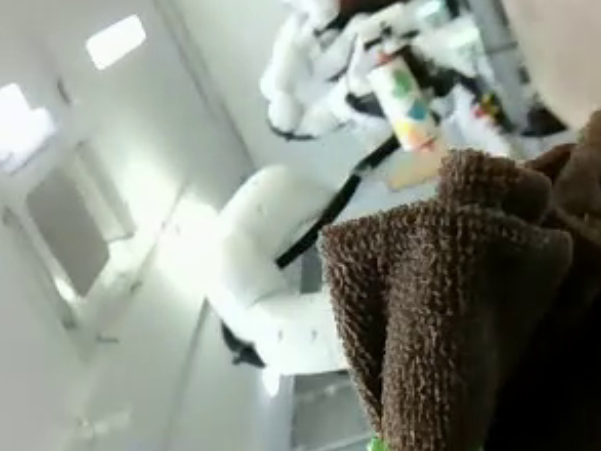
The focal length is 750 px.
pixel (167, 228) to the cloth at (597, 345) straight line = 4279 millimetres
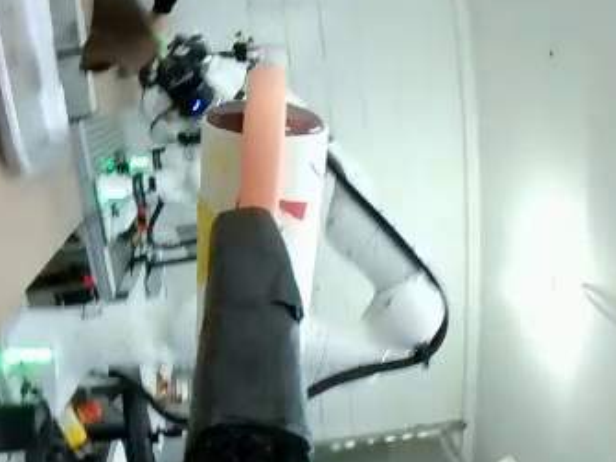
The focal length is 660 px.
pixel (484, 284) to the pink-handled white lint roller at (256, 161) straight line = 4467 millimetres
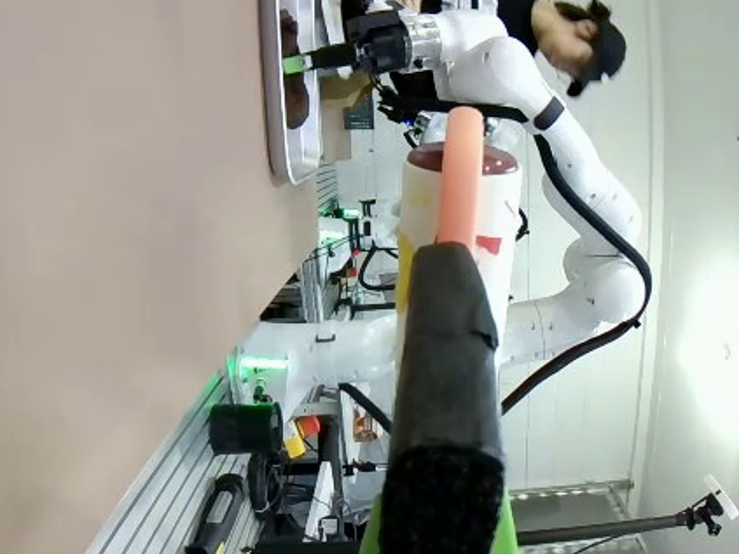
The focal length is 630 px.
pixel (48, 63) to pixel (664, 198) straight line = 4462 millimetres
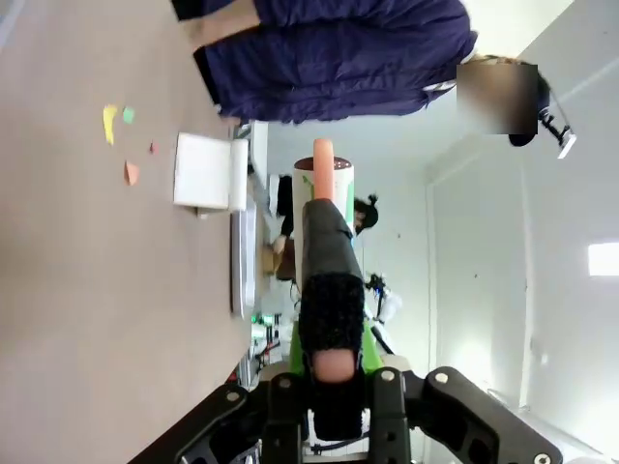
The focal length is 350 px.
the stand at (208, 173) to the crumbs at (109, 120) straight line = 227 millimetres
